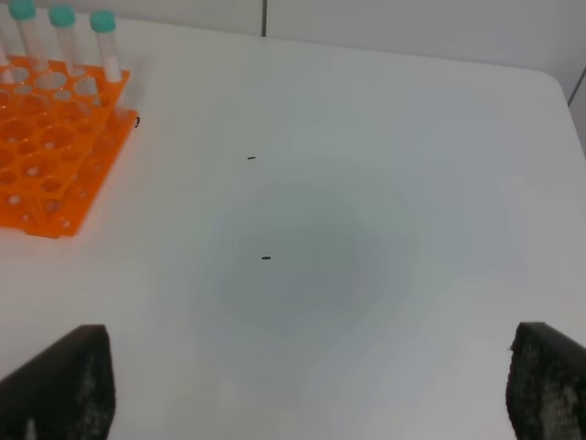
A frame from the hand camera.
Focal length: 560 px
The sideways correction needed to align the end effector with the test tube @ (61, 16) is 184 millimeters left.
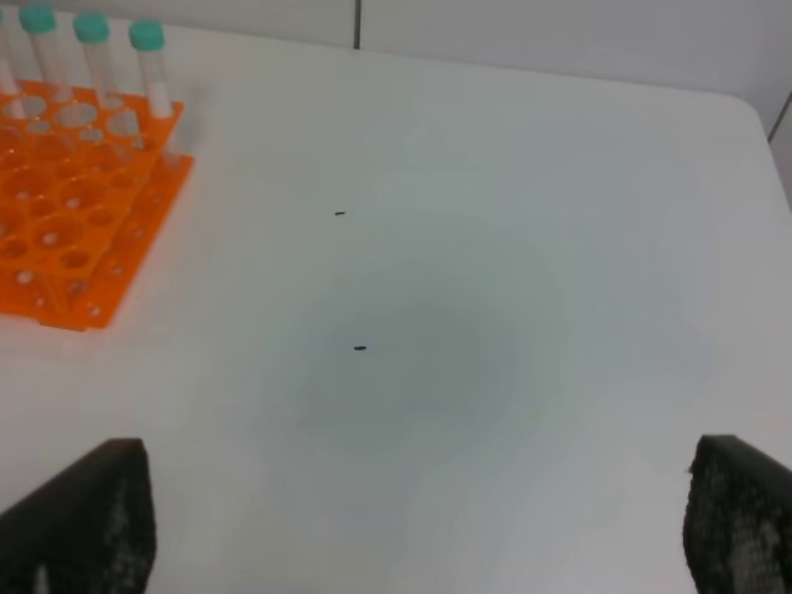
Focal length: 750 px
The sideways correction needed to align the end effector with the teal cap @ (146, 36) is 145 millimeters left.
